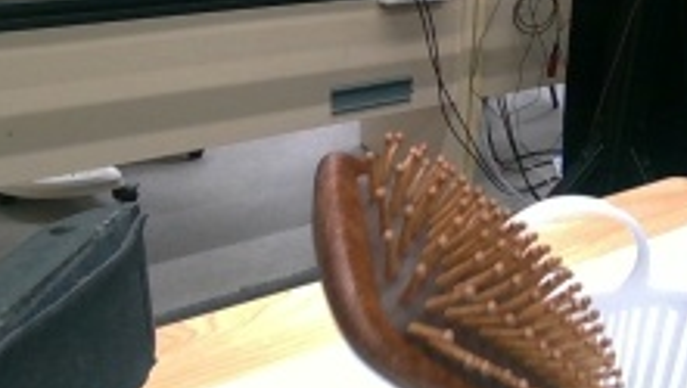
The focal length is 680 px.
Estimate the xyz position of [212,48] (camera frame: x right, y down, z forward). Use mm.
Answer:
(-257, -291, 1358)

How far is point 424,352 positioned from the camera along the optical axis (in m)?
0.164

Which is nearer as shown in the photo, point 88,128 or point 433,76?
point 88,128

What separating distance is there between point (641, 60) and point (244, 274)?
0.995 metres

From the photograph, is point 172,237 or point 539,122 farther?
point 539,122

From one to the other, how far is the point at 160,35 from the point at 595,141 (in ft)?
3.167

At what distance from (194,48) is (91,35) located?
7.34 inches

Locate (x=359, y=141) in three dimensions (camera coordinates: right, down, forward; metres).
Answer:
(0.055, -0.177, 2.244)

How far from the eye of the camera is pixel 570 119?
4.952 feet

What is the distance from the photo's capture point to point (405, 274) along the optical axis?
170 mm

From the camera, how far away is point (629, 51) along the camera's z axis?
1356 mm

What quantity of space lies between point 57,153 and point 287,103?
469 millimetres

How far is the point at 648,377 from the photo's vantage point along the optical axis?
30.4 cm

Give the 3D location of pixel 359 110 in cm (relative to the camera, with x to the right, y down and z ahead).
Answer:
(3.9, -19.6, 156.8)

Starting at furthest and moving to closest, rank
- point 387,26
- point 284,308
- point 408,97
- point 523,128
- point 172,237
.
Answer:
point 523,128 > point 172,237 > point 408,97 > point 387,26 > point 284,308

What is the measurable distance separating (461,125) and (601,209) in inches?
56.72

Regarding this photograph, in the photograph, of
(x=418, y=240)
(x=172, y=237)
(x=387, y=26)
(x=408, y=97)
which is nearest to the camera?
(x=418, y=240)

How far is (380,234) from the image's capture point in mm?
176

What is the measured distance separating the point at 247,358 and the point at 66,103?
1020mm

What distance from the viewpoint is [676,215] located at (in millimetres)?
555

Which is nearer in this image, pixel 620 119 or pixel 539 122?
pixel 620 119

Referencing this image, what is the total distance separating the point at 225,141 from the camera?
1.467 meters

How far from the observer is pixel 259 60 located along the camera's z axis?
1413 mm
